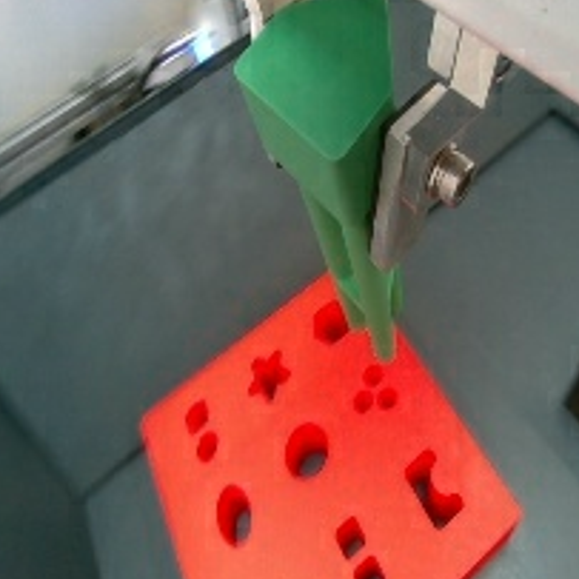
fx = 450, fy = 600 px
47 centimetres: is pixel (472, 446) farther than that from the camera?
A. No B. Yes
A.
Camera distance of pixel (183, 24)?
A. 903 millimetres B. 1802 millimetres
A.
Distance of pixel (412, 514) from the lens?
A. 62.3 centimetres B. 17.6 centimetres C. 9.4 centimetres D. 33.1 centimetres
D.
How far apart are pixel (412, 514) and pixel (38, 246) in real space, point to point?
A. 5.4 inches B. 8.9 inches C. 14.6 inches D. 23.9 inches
C.
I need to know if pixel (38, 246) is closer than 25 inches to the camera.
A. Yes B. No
A.
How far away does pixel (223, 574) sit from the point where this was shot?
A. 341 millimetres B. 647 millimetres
A.
